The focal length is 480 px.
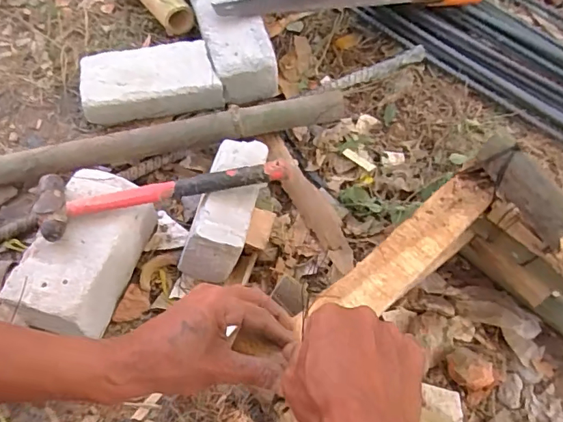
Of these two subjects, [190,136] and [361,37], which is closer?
[190,136]

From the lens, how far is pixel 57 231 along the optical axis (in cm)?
57.0

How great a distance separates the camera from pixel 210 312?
0.394 m

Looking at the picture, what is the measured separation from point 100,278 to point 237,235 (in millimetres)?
174

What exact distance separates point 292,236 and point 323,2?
0.432 metres

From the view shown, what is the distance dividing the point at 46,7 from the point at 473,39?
80.3 centimetres

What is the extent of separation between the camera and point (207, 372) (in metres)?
0.386

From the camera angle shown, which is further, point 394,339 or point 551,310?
point 551,310

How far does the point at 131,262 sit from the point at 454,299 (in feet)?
1.490

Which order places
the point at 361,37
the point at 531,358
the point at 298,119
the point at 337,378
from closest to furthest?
the point at 337,378 → the point at 531,358 → the point at 298,119 → the point at 361,37

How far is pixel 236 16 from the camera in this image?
2.655 ft

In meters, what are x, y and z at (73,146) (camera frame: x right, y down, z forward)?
(-0.306, -0.095, 0.709)

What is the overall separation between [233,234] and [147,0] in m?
0.509

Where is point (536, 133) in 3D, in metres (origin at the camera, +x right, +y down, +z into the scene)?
(0.439, -0.134, 0.839)

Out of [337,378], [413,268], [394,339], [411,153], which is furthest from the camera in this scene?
[411,153]

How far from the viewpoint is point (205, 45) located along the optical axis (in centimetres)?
79.3

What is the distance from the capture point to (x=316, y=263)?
2.297 ft

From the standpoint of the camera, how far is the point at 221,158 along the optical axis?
67.8cm

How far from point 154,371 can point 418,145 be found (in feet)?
2.021

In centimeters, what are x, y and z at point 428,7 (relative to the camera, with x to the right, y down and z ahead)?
(28.3, -39.2, 93.3)

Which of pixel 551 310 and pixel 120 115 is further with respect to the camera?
pixel 120 115

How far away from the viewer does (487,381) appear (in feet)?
2.052

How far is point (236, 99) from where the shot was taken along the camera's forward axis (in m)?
0.819
